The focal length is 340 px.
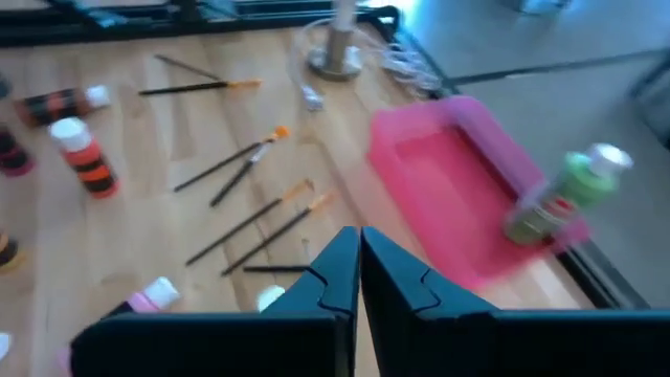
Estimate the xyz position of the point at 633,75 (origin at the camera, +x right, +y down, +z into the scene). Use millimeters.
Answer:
(2284, -830, 2558)

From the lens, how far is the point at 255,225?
41.0 cm

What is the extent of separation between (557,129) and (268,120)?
6.937ft

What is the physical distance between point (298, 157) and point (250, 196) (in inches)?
3.59

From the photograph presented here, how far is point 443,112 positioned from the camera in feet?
1.708

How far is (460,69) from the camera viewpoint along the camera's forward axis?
224.9 centimetres

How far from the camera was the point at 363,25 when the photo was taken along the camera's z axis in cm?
72.0

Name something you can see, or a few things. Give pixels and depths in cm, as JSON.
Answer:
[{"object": "tray", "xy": [450, 178], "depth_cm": 50.5}, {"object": "brushes", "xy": [242, 172], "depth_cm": 44.8}]

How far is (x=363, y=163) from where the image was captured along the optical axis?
495 mm

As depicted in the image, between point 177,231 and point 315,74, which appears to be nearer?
point 177,231

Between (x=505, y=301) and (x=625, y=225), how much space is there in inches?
69.57

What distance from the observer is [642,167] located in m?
1.950

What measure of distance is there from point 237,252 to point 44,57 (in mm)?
445

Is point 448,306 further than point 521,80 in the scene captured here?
No

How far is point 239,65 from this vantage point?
57.8 cm

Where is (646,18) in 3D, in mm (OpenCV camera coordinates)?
(2958, -1575, 3191)

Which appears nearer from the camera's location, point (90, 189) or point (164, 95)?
point (90, 189)

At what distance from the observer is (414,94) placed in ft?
1.996
